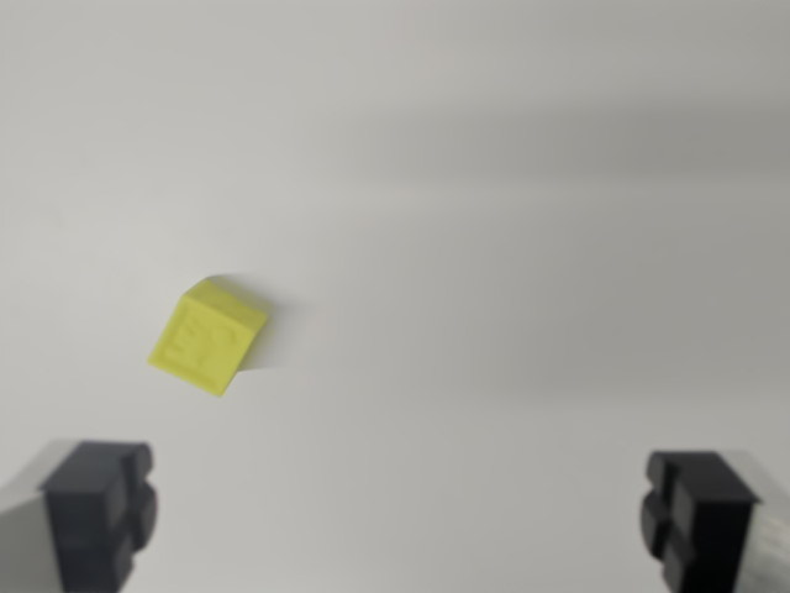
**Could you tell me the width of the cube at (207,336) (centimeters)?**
Approximately 5.3 centimeters.

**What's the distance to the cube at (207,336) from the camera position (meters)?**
Approximately 0.420 meters.

